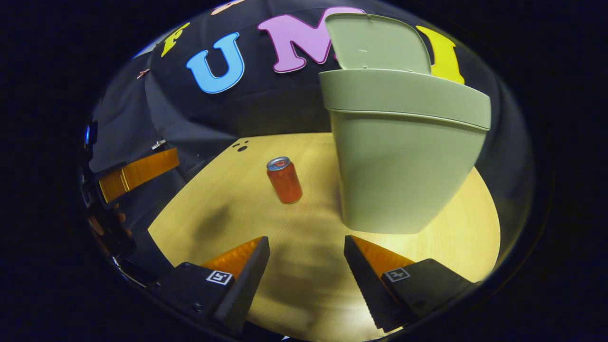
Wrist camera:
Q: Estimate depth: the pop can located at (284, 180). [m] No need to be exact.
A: Roughly 0.32 m
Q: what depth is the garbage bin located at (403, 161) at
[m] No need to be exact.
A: Roughly 0.13 m
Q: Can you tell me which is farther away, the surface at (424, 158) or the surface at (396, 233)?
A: The surface at (396, 233)
